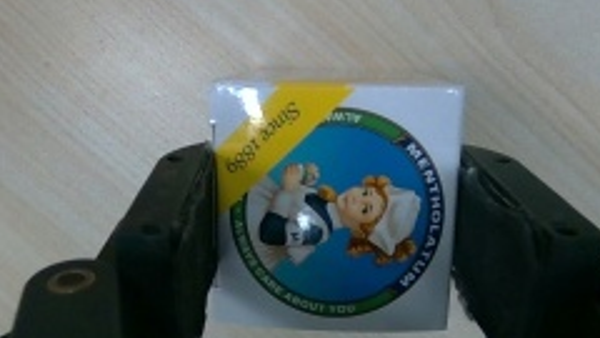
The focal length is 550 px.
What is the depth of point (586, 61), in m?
0.145
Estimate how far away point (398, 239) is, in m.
0.082
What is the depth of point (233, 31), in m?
0.154
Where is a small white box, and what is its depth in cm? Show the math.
Pixel: (338, 151)
Edges: (338, 81), (338, 329)
Size in the image = 329 - 81 = 248 px
True size ≈ 3.8 cm
Distance from the camera = focal length * true size / size in the image = 550 * 3.8 / 248 = 8.4 cm
